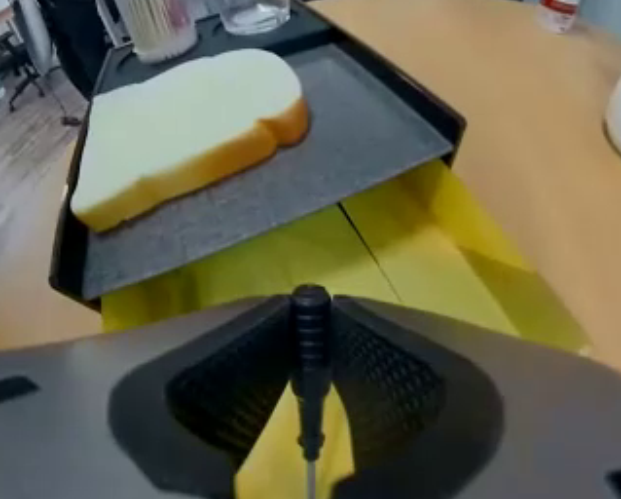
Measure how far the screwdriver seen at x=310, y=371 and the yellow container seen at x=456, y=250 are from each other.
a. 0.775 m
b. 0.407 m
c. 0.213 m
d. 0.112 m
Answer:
d
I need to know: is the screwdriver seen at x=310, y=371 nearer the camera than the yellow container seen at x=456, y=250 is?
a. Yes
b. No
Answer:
a
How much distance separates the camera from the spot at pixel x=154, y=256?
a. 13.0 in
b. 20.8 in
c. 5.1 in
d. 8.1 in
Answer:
c
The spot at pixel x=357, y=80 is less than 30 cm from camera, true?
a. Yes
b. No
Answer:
a
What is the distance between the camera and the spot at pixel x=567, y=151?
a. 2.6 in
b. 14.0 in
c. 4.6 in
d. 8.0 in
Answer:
d
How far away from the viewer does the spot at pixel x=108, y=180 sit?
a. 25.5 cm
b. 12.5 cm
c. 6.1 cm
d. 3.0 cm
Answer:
b
